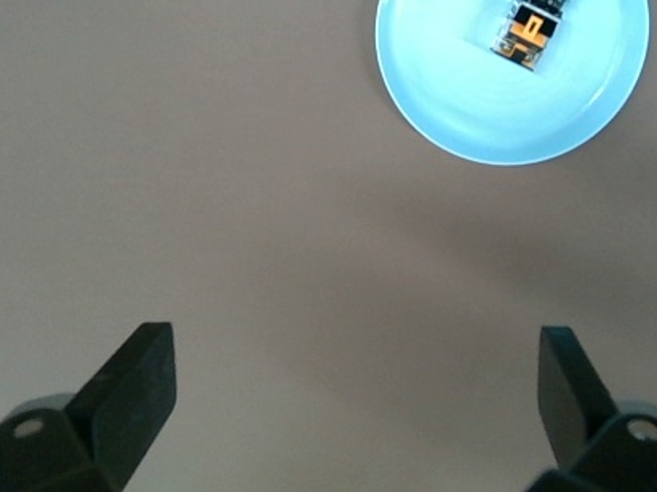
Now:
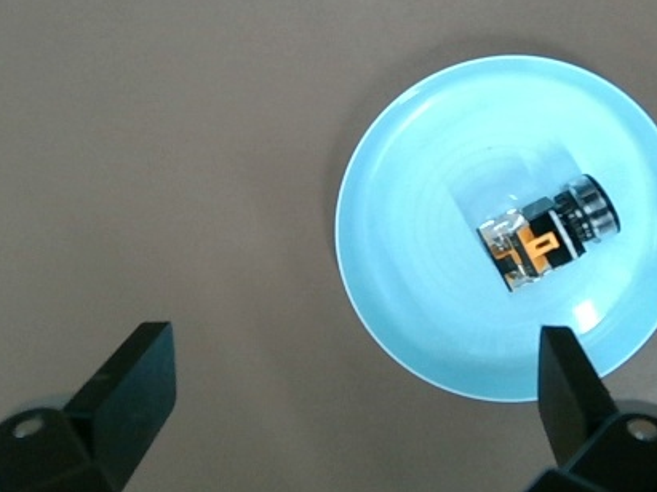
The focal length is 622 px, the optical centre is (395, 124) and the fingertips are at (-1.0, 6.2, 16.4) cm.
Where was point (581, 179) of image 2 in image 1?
out of view
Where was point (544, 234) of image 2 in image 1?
[528, 20]
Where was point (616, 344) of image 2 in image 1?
[629, 61]
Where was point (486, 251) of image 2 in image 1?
[502, 57]
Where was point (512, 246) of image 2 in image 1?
[514, 42]
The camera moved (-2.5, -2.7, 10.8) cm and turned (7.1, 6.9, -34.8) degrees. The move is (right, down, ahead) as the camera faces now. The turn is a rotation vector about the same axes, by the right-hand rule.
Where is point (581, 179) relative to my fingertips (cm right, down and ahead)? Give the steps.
Same point in image 1: out of view, so can't triangulate
Depth by eye ≈ 32.3 cm
Right of the camera = (x - centre x) × depth / focal length = (581 - 395) × 32.3 / 622 = 9.7 cm
Down from the camera = (y - centre y) × depth / focal length = (179 - 124) × 32.3 / 622 = 2.9 cm
Offset = (right, down, depth) - fingertips = (9.7, 2.9, 32.3) - (-1.0, 6.2, 16.4) = (10.7, -3.3, 15.9) cm
Between the fingers? no
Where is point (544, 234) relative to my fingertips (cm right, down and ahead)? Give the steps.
Same point in image 1: (528, 20)
Lens distortion: small
With the camera's turn undone = (528, 20) rotated by (-7.1, -6.9, 34.8) degrees = (467, 165)
Shift in x = 467 - 544 = -77 px
Pixels from centre = 467 - 395 = 72 px
Depth = (focal length × move right - pixels from centre × move ahead) / shift = (622 × (-2.5) - 72 × 10.8) / (-77) = (-1555 - 777.6) / (-77) = -2332.6 / (-77) = 30.3 cm
Right of the camera = (x - centre x) × depth / focal length = (544 - 395) × 30.3 / 622 = 7.3 cm
Down from the camera = (y - centre y) × depth / focal length = (234 - 124) × 30.3 / 622 = 5.4 cm
Offset = (right, down, depth) - fingertips = (7.3, 5.4, 30.3) - (-1.0, 6.2, 16.4) = (8.3, -0.8, 13.9) cm
Between the fingers? no
